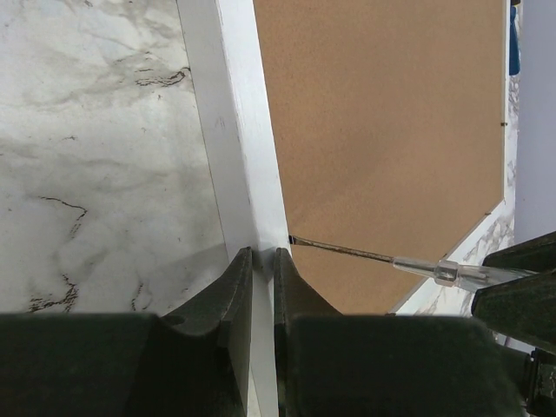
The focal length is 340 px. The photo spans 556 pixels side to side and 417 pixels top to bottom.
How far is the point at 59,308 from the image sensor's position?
0.114 m

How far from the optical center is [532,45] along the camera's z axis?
567mm

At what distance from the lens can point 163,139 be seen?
0.136m

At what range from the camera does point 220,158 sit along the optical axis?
5.72 inches

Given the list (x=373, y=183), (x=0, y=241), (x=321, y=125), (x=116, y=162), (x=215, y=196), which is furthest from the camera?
(x=373, y=183)

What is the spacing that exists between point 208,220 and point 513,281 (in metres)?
0.118

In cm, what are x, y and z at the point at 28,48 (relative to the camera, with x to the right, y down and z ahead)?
(-7.7, -5.0, 10.3)

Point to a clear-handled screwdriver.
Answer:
[434, 270]

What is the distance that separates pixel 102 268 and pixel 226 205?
0.055 m

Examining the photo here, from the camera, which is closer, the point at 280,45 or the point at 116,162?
the point at 116,162

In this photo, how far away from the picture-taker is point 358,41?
0.682ft

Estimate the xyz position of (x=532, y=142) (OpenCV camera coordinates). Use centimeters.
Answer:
(44.7, -12.5, 59.7)

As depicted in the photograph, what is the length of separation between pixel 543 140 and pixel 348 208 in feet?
1.894

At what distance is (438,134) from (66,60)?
0.950 ft

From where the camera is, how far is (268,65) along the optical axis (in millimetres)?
157

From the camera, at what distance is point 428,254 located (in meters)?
0.300

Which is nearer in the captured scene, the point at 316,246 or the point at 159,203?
the point at 159,203

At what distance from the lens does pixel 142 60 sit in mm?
127
